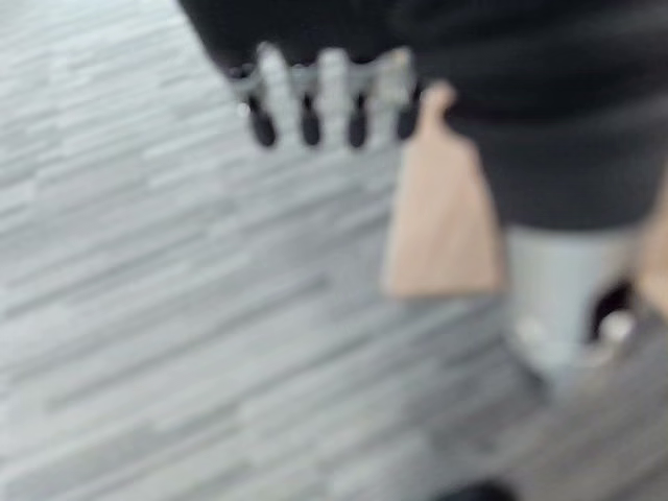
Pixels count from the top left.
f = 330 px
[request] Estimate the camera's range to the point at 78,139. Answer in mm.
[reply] 731
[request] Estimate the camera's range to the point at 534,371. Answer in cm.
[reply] 13
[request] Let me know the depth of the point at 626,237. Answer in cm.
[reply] 9
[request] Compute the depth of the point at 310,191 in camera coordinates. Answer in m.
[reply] 0.58
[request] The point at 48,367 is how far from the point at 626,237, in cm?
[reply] 64
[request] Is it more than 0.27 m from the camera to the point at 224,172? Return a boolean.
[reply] True
